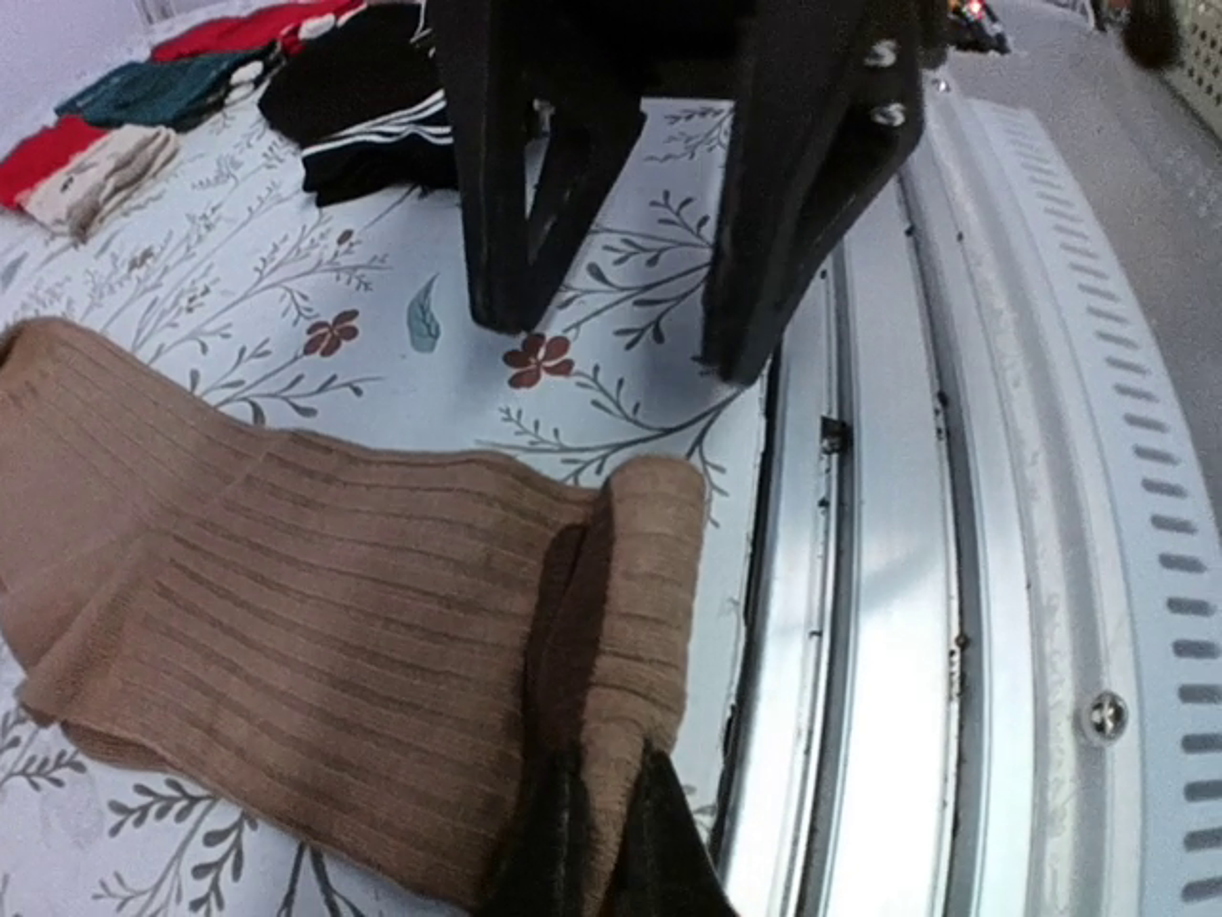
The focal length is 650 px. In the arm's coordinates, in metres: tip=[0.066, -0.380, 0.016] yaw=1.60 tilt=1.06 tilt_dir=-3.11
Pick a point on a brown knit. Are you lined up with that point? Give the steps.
Brown knit: at (287, 619)
Where the gripper would land if lowered straight down: (607, 779)
Offset right in the image ≈ -0.063 m
Offset up in the image ≈ 0.027 m
Image right, in the arm's axes = (cos(yaw), sin(yaw)) = (cos(1.60), sin(1.60)) = (-0.029, 1.000)
Image up, in the arm's axes = (-sin(yaw), cos(yaw)) = (-1.000, -0.029)
Move = offset right * image right + offset up * image up = -0.063 * (-0.029, 1.000) + 0.027 * (-1.000, -0.029) = (-0.025, -0.064) m
Target = tip + move = (0.066, -0.380) + (-0.025, -0.064) = (0.041, -0.444) m
Length of the move = sqrt((-0.025)^2 + (-0.064)^2) = 0.069 m
Lined up (within 0.02 m)? 0.069 >= 0.02, so no
